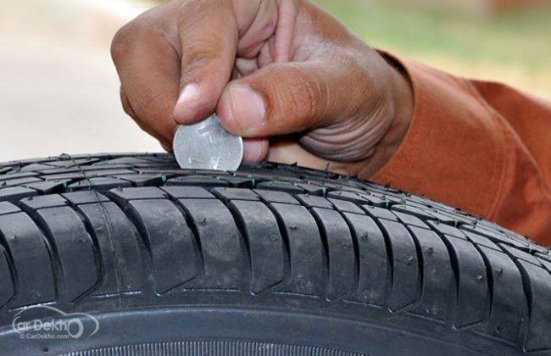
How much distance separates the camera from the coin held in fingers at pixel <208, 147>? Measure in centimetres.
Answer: 46.8cm or so.
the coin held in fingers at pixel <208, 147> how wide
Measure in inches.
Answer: 1.0in, roughly.
